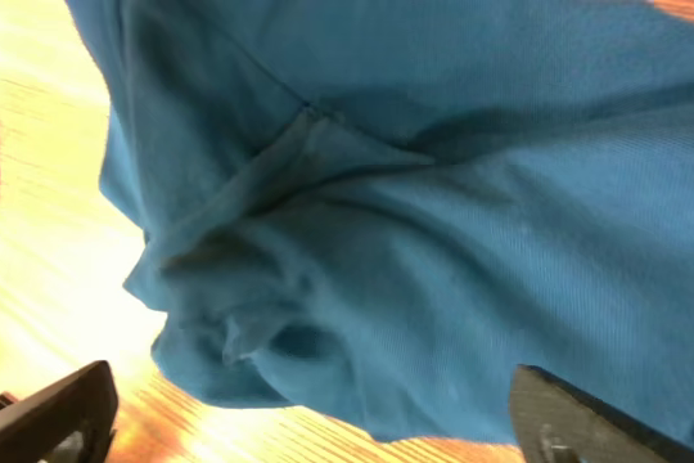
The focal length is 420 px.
Query: Would moving the gripper 27 centimeters in its pointing direction leave it still before the blue fabric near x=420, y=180? Answer yes or no.
Result: no
Query: What lateral correction lines the TCP up with the blue fabric? (in centimeters) Number only. Count right as positive.
Result: 5.0
